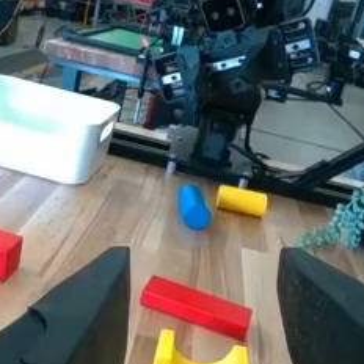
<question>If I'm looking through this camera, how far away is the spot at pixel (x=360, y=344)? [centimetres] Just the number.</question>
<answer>7.4</answer>
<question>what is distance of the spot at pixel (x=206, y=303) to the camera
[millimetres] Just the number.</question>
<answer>423</answer>
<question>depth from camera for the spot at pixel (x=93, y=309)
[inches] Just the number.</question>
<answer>2.9</answer>
